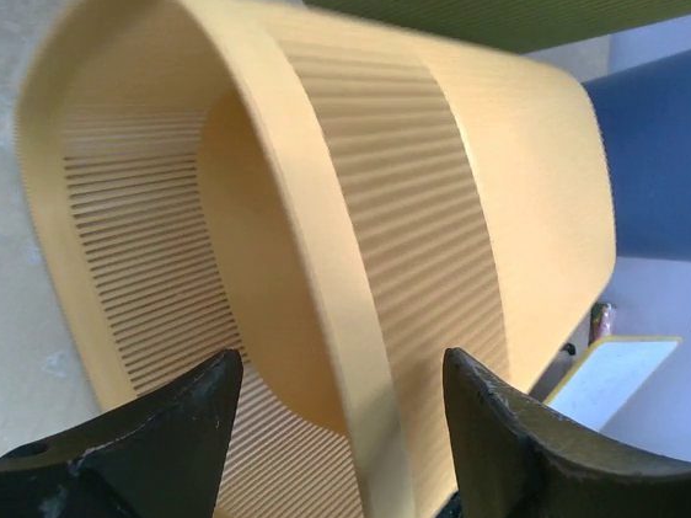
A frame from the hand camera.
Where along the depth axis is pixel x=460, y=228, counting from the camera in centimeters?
16.7 cm or so.
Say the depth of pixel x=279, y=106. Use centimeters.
Its depth is about 11.3 cm.
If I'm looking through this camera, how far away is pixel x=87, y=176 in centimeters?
The depth is 26.6 cm.
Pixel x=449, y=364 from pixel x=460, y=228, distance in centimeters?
The distance is about 5.4 cm.
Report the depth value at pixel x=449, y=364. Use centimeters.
Estimated at 13.3 cm.
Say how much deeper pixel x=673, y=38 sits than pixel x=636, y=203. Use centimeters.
About 31.9 cm further away.
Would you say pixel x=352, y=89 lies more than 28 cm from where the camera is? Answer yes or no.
no
